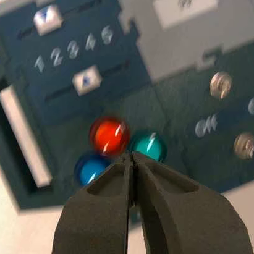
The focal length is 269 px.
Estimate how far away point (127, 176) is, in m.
0.104
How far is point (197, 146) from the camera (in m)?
0.219
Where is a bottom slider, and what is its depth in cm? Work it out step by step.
Pixel: (86, 80)
Edges: (75, 86), (100, 74)
Span in the image = sqrt((100 - 75)^2 + (86 - 74)^2) = 28 px
Actual span: about 2.2 cm
Depth = focal length * actual span / span in the image = 269 * 2.2 / 28 = 21.1 cm
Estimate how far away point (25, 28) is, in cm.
21.4
